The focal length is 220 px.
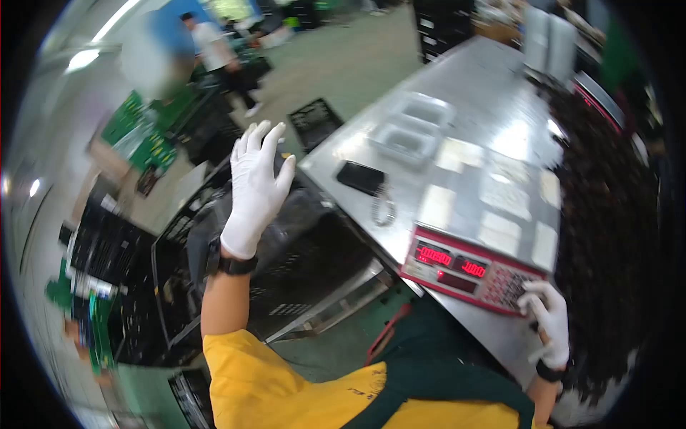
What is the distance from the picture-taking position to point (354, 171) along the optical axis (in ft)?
1.916

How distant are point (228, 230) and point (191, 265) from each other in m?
0.074

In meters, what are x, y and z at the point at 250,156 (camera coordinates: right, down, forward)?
(-0.123, -0.073, 0.280)

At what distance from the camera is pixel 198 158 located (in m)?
1.533

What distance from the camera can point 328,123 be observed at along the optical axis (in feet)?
6.458

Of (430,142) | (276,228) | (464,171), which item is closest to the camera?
(464,171)

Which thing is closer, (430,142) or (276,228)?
(430,142)

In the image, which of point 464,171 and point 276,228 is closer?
point 464,171

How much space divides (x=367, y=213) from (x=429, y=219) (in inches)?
7.17

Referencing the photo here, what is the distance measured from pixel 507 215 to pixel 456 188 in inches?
4.40

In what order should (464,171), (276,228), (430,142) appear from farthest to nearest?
1. (276,228)
2. (430,142)
3. (464,171)

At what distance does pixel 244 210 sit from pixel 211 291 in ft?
0.430

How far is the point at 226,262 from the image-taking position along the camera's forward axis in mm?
261

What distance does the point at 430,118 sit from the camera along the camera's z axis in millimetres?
559

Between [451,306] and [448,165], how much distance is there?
279 mm

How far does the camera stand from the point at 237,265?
0.264 m

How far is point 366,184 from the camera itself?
0.556 meters

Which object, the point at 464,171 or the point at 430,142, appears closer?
the point at 464,171

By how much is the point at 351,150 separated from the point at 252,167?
39.2 centimetres

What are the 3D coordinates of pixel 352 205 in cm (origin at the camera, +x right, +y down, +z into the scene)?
(3.1, -1.0, 54.3)

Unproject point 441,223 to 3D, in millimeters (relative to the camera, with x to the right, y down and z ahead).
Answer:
(178, 24, 354)

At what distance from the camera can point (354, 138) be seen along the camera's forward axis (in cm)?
63.0

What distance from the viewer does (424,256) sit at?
38.4 centimetres
